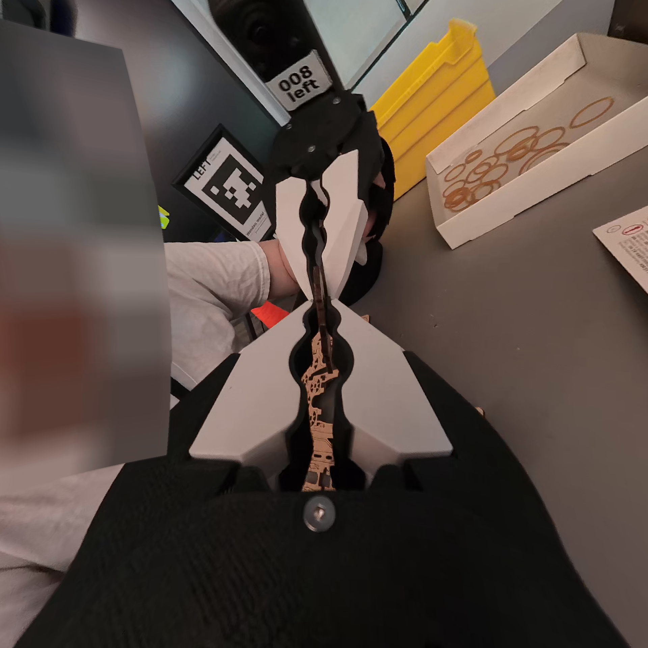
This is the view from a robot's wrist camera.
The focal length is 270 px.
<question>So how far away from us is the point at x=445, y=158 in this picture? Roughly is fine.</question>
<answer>approx. 38 cm</answer>
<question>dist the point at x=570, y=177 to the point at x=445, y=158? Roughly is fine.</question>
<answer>approx. 20 cm</answer>
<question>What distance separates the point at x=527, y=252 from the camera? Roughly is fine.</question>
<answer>approx. 22 cm</answer>
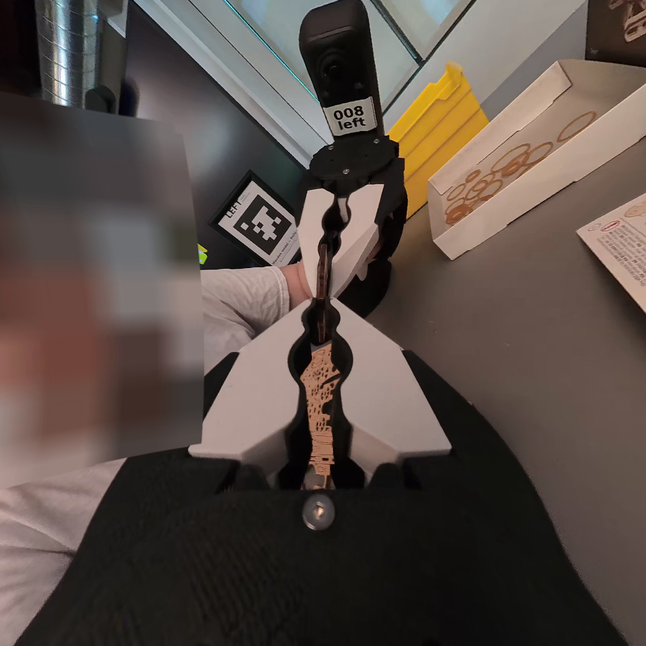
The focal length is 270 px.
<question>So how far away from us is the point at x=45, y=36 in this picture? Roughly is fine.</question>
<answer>approx. 189 cm</answer>
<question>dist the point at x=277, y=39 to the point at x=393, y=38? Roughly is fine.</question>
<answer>approx. 94 cm</answer>
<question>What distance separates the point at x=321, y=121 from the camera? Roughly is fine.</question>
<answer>approx. 250 cm</answer>
